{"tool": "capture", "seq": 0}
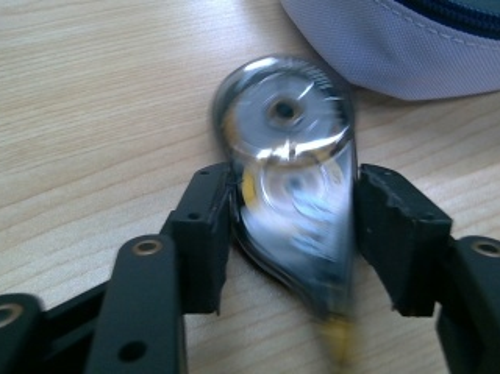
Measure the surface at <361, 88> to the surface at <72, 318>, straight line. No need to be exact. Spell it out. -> twelve centimetres
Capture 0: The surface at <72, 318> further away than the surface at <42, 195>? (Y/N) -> N
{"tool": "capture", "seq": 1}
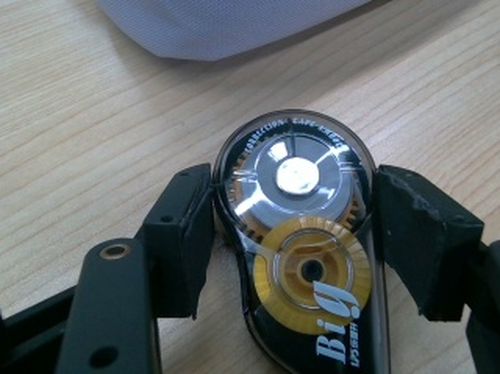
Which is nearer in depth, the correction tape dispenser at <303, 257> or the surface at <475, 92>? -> the correction tape dispenser at <303, 257>
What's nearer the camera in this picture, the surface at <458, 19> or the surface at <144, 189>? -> the surface at <144, 189>
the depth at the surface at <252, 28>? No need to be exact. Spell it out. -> eleven centimetres
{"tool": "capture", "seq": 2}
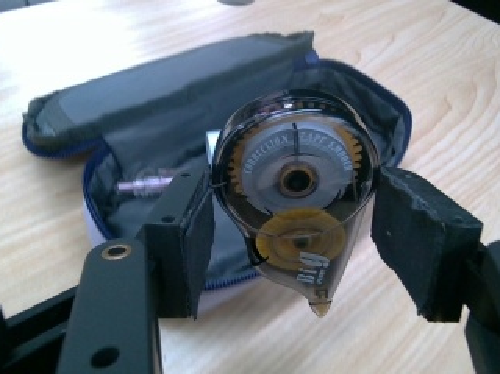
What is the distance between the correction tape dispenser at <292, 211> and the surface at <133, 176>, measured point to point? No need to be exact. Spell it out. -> fifteen centimetres
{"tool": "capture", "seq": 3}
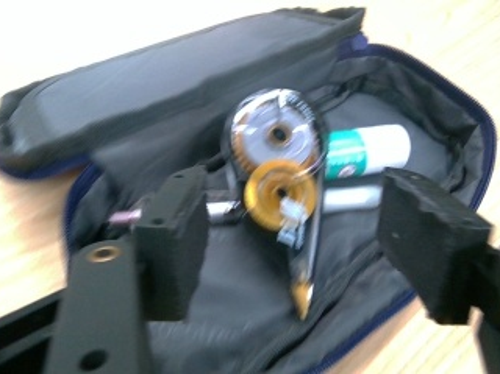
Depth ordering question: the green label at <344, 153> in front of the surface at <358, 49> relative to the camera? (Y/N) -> Y
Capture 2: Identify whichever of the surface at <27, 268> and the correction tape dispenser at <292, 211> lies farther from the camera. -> the surface at <27, 268>
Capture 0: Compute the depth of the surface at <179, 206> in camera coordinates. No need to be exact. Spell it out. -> eight centimetres
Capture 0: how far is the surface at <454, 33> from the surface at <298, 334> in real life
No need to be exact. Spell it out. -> nine centimetres
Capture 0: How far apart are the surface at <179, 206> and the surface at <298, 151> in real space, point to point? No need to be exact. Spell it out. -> four centimetres
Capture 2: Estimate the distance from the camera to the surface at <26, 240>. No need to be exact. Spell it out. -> twenty centimetres
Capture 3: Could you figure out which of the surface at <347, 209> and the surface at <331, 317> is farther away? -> the surface at <347, 209>
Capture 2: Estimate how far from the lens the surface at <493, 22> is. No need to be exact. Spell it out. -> forty-two centimetres
